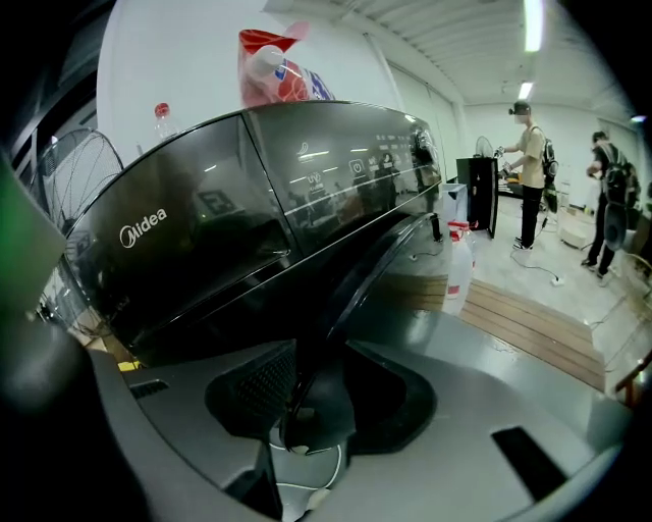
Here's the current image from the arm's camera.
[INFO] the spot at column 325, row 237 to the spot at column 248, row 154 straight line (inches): 3.6
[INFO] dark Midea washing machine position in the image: column 205, row 246
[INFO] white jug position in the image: column 457, row 269
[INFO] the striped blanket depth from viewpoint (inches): Striped blanket not found.
